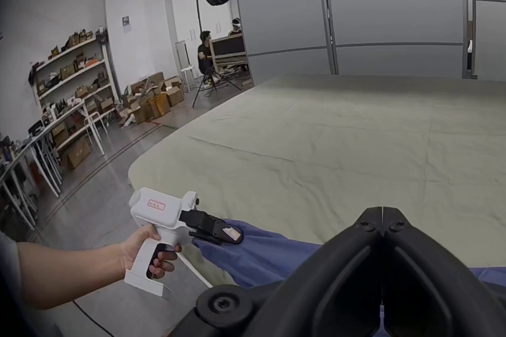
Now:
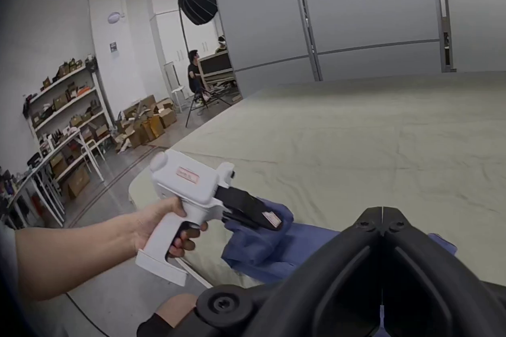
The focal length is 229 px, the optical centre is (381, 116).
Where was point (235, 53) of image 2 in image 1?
[249, 37]
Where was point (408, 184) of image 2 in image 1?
[439, 199]
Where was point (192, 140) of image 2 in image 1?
[199, 125]
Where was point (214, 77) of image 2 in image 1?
[225, 59]
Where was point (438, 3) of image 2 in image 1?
[465, 7]
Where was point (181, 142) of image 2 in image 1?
[188, 126]
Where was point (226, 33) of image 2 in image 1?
[241, 16]
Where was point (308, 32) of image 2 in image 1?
[328, 23]
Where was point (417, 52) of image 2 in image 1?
[439, 54]
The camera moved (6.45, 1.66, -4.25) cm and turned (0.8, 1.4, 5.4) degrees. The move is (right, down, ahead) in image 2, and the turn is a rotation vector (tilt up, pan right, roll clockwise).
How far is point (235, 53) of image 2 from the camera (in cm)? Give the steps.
Same point in image 1: (249, 37)
Lens distortion: too large to triangulate
Depth by eye ≈ 186.5 cm
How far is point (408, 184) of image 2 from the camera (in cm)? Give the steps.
Same point in image 1: (439, 199)
Lens distortion: too large to triangulate
Depth by eye ≈ 48.6 cm
